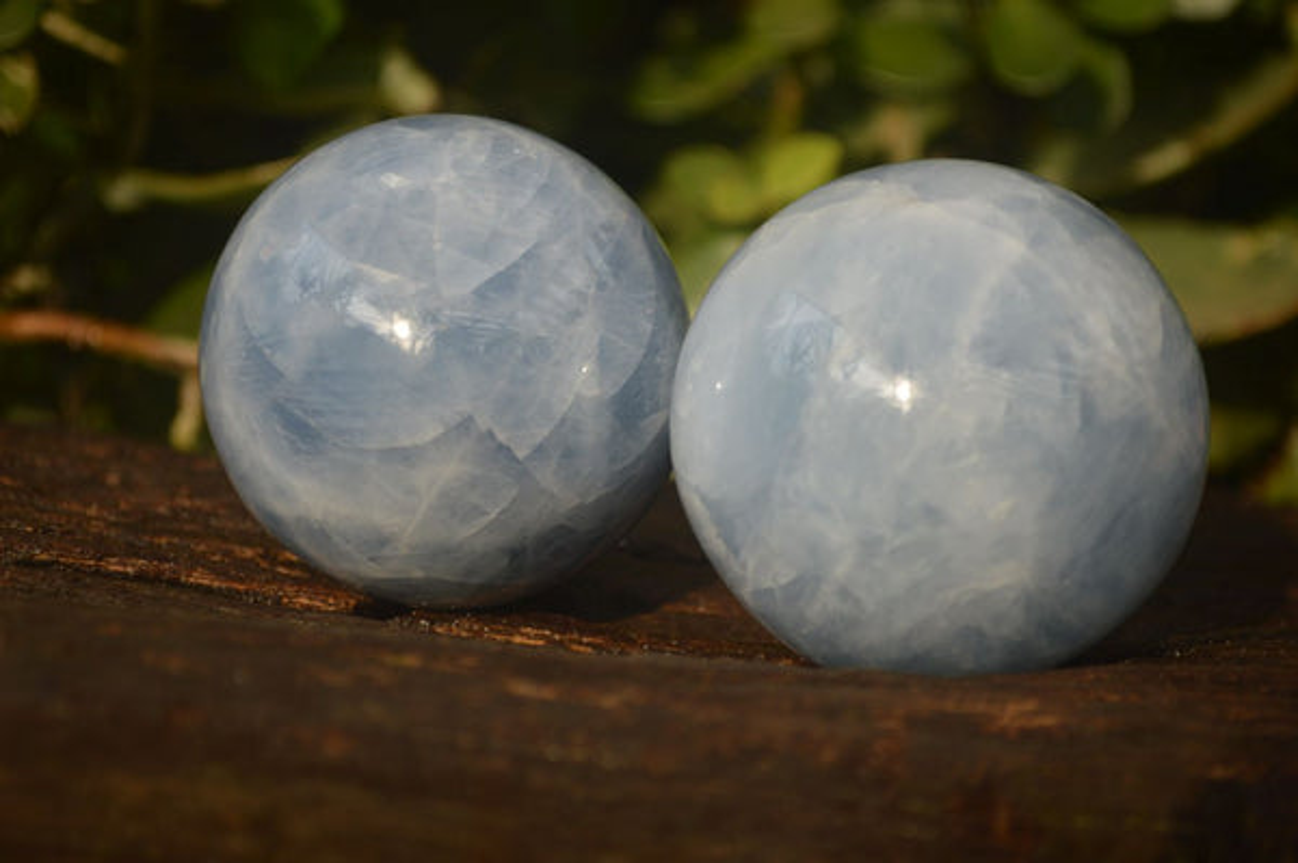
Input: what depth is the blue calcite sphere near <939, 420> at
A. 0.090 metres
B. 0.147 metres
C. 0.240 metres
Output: C
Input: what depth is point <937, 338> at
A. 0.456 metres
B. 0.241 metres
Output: B
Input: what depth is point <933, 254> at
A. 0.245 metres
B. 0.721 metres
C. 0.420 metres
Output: A
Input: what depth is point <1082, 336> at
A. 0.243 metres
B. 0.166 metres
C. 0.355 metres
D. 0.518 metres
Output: A
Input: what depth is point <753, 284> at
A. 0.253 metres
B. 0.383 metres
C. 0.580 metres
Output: A
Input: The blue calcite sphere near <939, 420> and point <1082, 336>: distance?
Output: 0.021 metres
